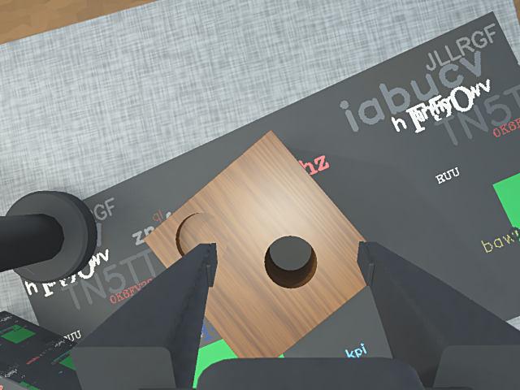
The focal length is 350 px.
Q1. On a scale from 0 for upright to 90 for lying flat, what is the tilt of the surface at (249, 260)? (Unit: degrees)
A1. 90

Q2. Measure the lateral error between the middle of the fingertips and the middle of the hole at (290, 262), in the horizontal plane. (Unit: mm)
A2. 22

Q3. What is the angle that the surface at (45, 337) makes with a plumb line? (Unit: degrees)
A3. 0

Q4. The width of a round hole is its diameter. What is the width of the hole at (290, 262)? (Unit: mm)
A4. 40

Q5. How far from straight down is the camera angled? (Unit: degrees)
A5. 5

